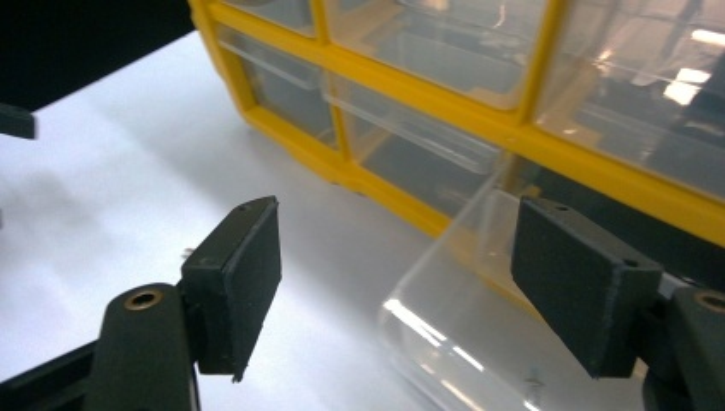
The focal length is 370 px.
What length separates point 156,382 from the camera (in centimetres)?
4.8

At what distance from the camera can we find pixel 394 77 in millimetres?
189

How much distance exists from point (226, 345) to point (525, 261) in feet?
0.24

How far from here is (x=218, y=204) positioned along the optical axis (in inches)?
12.18

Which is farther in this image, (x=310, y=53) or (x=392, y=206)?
(x=392, y=206)

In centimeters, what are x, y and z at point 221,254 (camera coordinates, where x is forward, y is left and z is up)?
(7.0, 2.6, -0.9)

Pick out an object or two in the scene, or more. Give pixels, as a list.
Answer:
- clear drawer (479, 327)

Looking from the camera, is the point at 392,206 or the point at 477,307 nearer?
the point at 477,307

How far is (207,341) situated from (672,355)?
8.1cm

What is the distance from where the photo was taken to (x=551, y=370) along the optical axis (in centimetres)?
20.5

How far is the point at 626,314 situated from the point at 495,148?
0.365 ft

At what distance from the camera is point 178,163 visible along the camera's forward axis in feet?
1.13

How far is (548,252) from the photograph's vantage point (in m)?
0.09

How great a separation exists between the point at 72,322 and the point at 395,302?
250mm

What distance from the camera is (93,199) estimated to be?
32.8 centimetres

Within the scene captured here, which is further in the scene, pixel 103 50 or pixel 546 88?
pixel 103 50

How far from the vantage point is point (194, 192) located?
32.0cm

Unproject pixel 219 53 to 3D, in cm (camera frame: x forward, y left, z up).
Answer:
(29.7, 11.4, 12.1)
